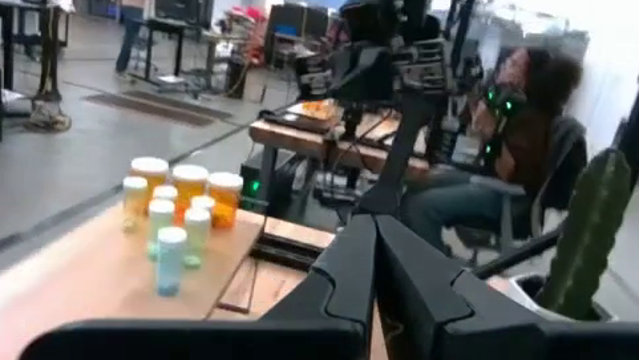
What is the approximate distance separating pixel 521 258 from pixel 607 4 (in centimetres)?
488.0

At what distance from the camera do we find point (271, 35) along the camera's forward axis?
16.983 ft

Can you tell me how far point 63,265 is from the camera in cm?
44.8

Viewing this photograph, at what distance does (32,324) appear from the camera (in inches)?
14.46

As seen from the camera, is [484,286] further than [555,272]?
No

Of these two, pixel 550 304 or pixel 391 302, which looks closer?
pixel 391 302

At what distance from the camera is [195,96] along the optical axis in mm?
5737

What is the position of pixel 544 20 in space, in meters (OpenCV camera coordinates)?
(2.466, -1.750, 4.502)

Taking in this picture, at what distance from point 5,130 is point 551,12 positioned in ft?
17.41

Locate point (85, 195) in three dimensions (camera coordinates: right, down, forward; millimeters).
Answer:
(-1455, 96, 2754)

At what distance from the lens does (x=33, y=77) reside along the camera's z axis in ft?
14.20

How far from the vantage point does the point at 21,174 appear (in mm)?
2854

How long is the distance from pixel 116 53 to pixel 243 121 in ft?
7.01

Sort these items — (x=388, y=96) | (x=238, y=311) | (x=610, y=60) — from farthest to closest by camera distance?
(x=610, y=60) → (x=238, y=311) → (x=388, y=96)

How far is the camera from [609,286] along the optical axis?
276.6 cm

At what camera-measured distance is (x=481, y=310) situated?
2.39 inches

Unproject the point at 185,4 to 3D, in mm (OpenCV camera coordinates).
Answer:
(-1594, -2093, 5109)

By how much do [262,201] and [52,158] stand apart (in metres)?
1.93

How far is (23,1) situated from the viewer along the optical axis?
143.65 inches

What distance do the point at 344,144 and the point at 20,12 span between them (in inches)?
147.12

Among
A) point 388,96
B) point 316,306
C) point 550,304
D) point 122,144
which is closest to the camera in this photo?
point 316,306

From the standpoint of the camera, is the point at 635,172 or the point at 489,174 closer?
the point at 635,172

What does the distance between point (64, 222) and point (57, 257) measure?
2.27 metres
